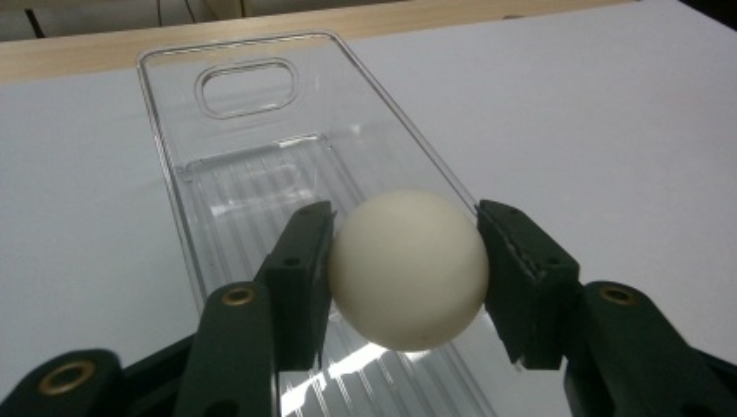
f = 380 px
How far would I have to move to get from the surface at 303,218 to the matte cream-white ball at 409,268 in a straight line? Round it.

roughly 0.04 m

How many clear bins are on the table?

There is one clear bin.

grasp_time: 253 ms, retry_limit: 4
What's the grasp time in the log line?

The grasp time is 253 ms.

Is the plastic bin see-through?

Yes, the bin is clear plastic.

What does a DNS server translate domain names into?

IP addresses

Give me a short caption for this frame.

Gripper holding a pale ball over a clear bin

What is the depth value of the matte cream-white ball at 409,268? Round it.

roughly 0.07 m

